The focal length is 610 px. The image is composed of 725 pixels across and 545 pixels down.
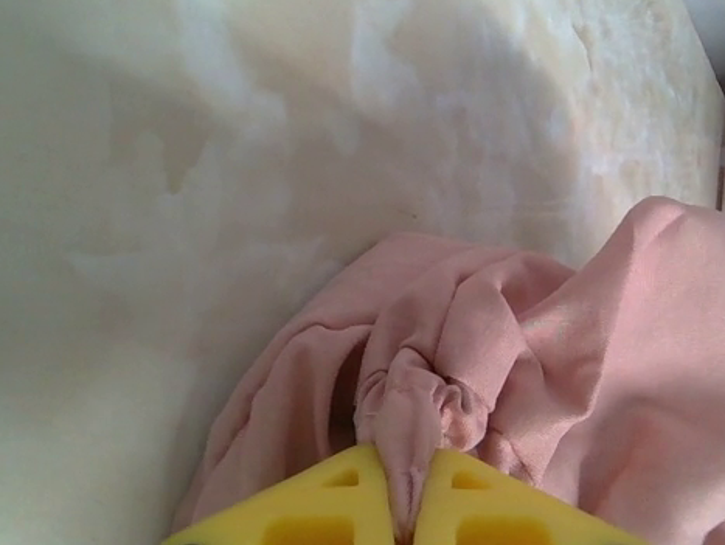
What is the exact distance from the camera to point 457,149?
0.638 ft

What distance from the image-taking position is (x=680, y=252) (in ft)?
0.454

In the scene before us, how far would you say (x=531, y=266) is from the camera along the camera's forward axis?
0.131 metres

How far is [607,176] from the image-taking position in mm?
297

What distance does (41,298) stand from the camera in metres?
0.104

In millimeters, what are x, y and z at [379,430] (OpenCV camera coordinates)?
(3, 24, 91)

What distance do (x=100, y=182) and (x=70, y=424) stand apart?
42 millimetres

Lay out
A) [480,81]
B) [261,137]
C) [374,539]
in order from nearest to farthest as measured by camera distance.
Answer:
[374,539]
[261,137]
[480,81]

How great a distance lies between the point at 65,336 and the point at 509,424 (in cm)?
7.9

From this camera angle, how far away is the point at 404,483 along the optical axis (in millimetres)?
80

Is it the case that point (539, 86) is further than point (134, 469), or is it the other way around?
point (539, 86)

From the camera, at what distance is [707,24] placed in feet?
1.520

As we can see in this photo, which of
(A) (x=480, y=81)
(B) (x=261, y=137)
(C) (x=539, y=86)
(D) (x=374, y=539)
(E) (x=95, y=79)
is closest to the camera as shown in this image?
(D) (x=374, y=539)

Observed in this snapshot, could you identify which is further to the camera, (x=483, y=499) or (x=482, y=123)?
(x=482, y=123)

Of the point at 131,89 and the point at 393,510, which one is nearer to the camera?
the point at 393,510

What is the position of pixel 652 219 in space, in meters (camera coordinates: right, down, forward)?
(0.066, -0.012, 0.134)

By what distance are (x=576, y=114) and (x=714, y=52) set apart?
331mm

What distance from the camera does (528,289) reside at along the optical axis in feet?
0.418

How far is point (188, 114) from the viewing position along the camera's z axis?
0.123m

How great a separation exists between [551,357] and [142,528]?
0.085 m

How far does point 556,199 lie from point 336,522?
20.7 centimetres

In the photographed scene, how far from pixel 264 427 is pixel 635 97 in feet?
0.974

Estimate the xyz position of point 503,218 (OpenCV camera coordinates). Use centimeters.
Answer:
(5.1, -2.0, 21.8)
